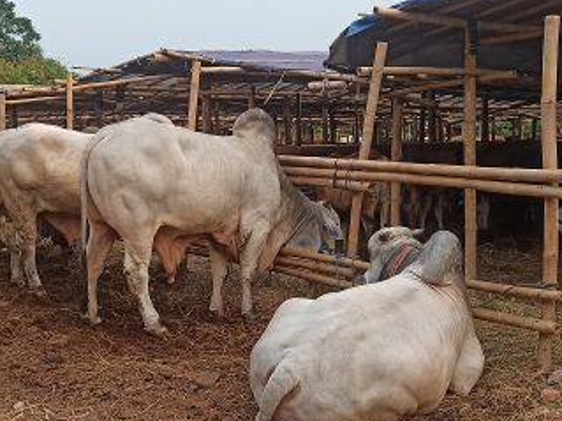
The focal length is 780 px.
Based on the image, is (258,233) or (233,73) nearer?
(258,233)

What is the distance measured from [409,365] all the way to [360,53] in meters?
3.94

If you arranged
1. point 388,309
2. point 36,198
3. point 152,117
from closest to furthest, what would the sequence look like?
point 388,309 → point 152,117 → point 36,198

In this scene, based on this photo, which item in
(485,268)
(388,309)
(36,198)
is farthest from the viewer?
(485,268)

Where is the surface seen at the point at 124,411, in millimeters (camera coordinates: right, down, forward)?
(-871, 1115, 4308)

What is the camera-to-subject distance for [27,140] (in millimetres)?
7253

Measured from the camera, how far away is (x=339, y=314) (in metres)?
4.04

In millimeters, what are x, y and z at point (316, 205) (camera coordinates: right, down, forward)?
(324, -48, 7216)

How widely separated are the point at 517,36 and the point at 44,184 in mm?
4415

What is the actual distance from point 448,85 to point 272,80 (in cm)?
275

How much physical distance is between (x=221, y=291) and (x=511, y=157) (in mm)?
6686

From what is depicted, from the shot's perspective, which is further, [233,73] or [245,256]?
[233,73]

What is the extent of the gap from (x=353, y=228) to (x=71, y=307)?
2655 millimetres

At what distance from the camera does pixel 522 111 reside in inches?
854

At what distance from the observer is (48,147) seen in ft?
23.7

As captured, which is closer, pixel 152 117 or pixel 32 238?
pixel 152 117

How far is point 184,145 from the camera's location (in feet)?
20.3

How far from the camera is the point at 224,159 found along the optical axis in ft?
21.0

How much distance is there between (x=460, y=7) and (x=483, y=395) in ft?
9.58

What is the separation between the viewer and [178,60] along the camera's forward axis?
27.3 ft

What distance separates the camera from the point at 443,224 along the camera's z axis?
11526 mm

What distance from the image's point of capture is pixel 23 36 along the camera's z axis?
52.1 metres

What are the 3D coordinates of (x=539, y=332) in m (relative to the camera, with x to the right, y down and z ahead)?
(1.56, 0.73, 4.72)
